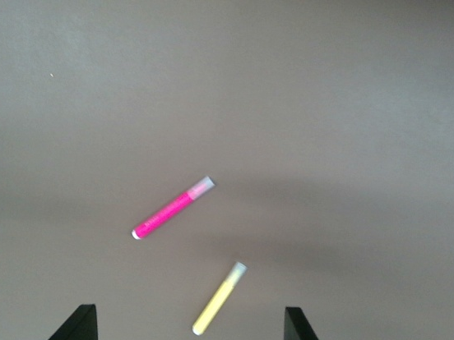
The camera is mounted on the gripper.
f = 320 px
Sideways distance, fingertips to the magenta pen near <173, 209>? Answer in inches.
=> 1.7 in to the left
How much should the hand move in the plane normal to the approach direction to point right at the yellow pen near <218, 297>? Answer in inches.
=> 0.7 in to the right, then 4.9 in down
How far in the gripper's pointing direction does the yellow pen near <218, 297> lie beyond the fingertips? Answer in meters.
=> 0.301 m
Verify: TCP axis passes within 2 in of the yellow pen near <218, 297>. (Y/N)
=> N
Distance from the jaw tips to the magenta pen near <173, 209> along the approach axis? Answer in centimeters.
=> 27.7 cm
